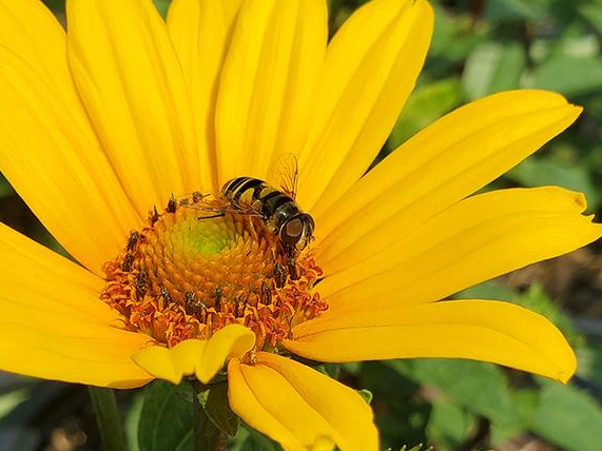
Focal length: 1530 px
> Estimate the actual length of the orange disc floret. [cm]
2 cm
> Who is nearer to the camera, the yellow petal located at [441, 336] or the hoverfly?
the yellow petal
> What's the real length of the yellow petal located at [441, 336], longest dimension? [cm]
2 cm
